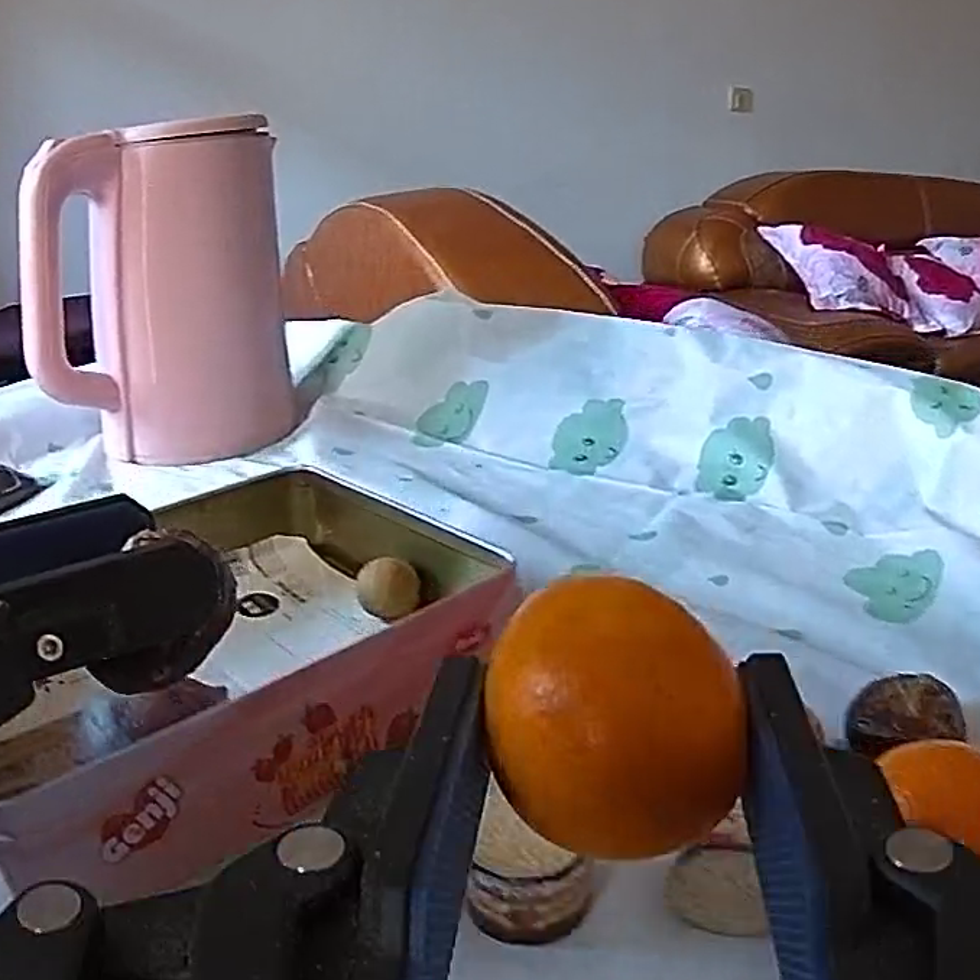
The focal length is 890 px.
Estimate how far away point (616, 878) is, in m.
0.23
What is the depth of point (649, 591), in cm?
11.4
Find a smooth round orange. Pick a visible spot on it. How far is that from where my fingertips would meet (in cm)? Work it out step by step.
Where the fingertips would meet: at (612, 695), depth ≈ 12.9 cm
Smooth round orange: at (613, 710), depth ≈ 9.8 cm
Forward = object depth - fingertip depth = 9.8 - 12.9 = -3.1 cm
Right of the fingertips ≈ 0.0 cm
Down from the fingertips ≈ -0.7 cm
Total distance = √(forward² + right² + down²) = √((-3.1)² + 0.0² + (-0.7)²) = 3.2 cm
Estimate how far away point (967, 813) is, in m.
0.20
